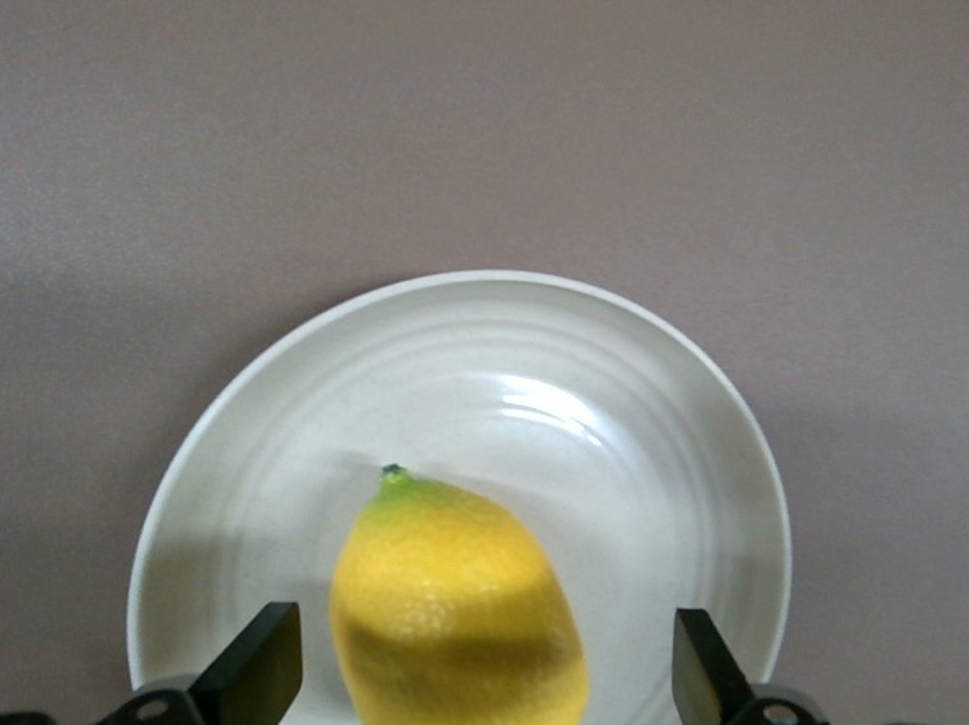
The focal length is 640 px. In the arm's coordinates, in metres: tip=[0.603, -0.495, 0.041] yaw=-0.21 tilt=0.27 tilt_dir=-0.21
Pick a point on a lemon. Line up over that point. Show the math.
Lemon: pixel (456, 644)
Where the gripper would land: (488, 638)
Error right in the image ~ -0.011 m
Error up in the image ~ 0.009 m
Image right, in the arm's axes = (cos(yaw), sin(yaw)) = (cos(-0.21), sin(-0.21)) = (0.978, -0.208)
Image up, in the arm's axes = (-sin(yaw), cos(yaw)) = (0.208, 0.978)
Move = error right * image right + error up * image up = -0.011 * (0.978, -0.208) + 0.009 * (0.208, 0.978) = (-0.009, 0.011) m
New position = tip + move = (0.603, -0.495) + (-0.009, 0.011) = (0.594, -0.484) m
Length of the move = sqrt((-0.009)**2 + 0.011**2) = 0.014 m
Lined up to begin with (within 0.02 m)? 0.014 < 0.02, so yes
